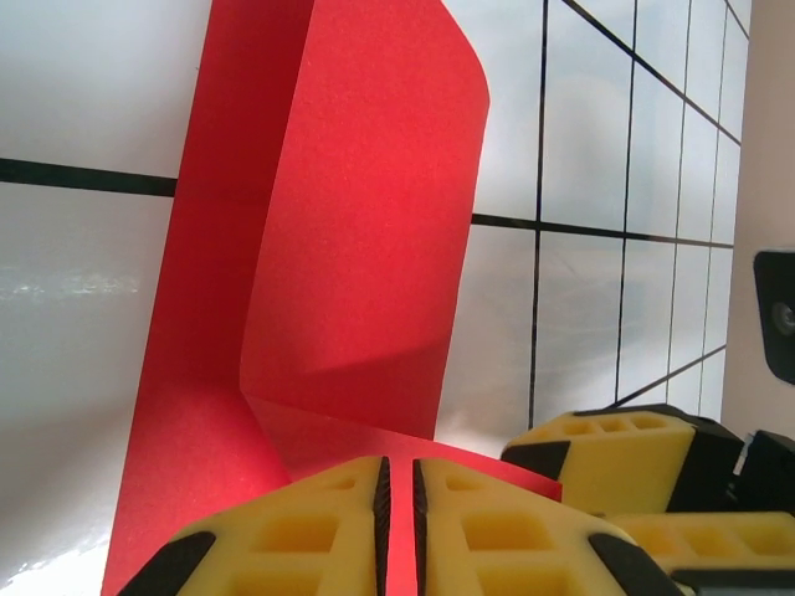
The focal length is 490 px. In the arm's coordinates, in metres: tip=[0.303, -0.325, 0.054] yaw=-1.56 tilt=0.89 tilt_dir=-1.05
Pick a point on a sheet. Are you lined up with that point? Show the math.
Sheet: at (360, 224)
Spot straight below the gripper: (278, 429)
Offset right in the image: about 0.027 m
Offset up in the image: about 0.052 m
Image right, in the arm's axes = (cos(yaw), sin(yaw)) = (cos(-1.56), sin(-1.56)) = (0.011, -1.000)
Image up, in the arm's axes = (-sin(yaw), cos(yaw)) = (1.000, 0.011)
Move = offset right * image right + offset up * image up = 0.027 * (0.011, -1.000) + 0.052 * (1.000, 0.011) = (0.052, -0.026) m
Target = tip + move = (0.303, -0.325) + (0.052, -0.026) = (0.355, -0.351) m
Length of the move = sqrt(0.052^2 + (-0.026)^2) = 0.058 m
Lined up (within 0.02 m)? 0.058 >= 0.02, so no
